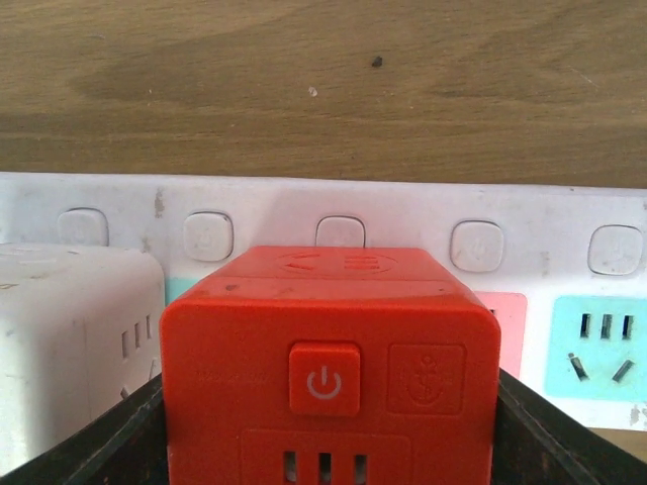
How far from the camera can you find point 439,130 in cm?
14.5

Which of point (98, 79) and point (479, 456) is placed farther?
point (98, 79)

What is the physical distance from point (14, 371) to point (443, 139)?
0.139 metres

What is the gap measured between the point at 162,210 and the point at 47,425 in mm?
67

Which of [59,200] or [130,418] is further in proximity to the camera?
[59,200]

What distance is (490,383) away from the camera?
0.221ft

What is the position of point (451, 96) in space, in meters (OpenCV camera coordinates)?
(0.046, -0.053, 0.142)

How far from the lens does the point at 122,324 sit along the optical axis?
9.9cm

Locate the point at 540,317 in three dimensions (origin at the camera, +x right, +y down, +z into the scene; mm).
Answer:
(68, 23, 123)

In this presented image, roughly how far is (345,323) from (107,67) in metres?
0.143

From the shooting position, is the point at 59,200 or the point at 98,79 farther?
the point at 98,79

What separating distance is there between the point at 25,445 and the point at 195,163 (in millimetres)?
104

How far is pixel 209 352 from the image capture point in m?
0.068

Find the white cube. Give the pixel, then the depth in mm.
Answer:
[71, 324], 80 mm

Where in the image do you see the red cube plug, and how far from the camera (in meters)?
(329, 375), 0.066 meters

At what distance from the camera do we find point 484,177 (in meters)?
0.146

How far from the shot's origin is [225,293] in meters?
0.071

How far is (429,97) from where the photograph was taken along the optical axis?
14.3 centimetres

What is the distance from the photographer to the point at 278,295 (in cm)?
7.0

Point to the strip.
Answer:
[404,207]
